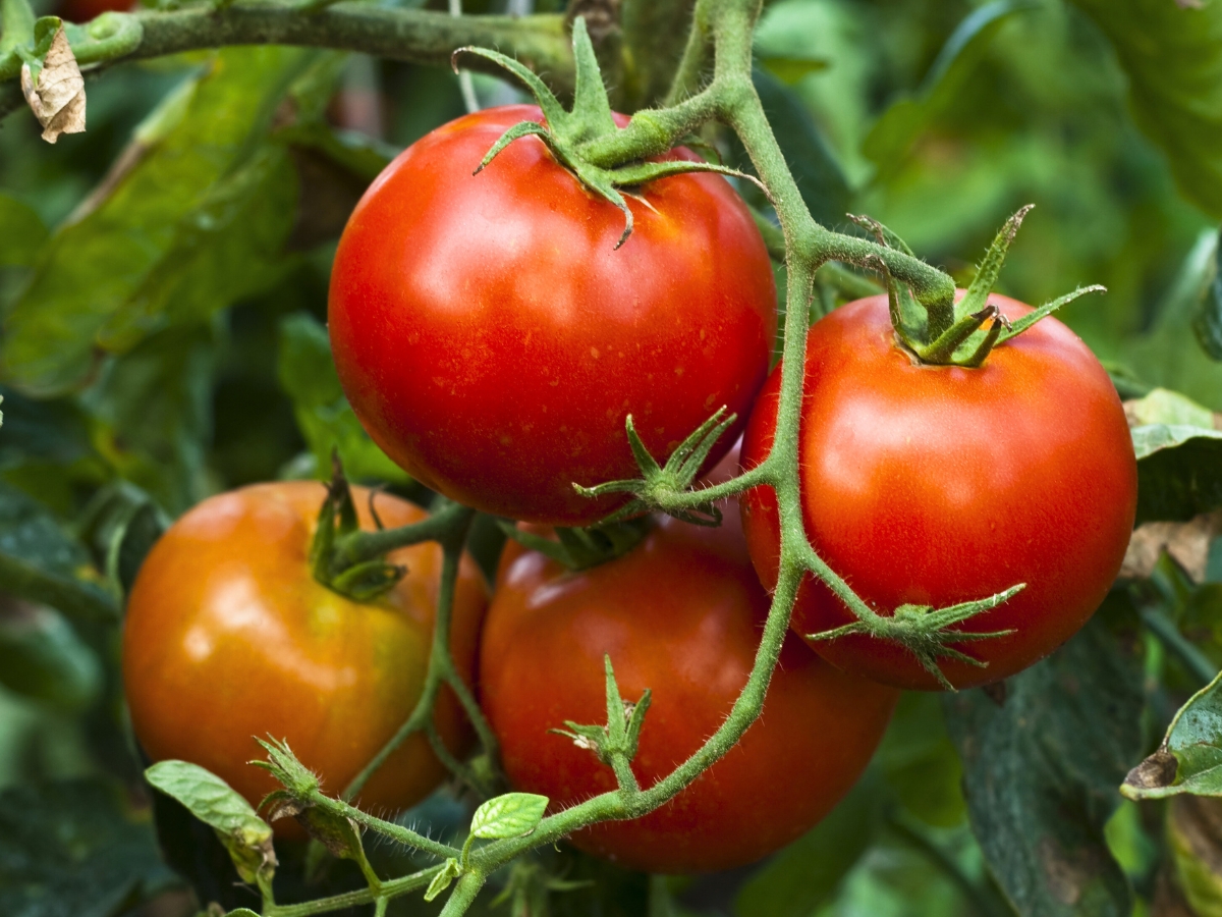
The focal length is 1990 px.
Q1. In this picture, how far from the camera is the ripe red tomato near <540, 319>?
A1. 31.0 cm

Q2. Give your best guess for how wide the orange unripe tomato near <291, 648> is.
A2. 6.4 cm

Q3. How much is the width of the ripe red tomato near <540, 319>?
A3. 7.1 cm

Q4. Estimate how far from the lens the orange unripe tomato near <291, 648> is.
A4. 36.8 cm

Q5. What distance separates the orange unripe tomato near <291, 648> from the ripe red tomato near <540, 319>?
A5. 9.7 cm

